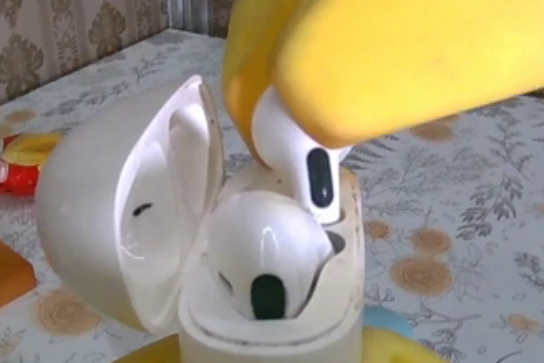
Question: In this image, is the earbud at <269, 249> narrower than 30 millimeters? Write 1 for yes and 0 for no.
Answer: 1

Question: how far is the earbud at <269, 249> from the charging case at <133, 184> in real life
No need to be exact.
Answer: Roughly 16 millimeters

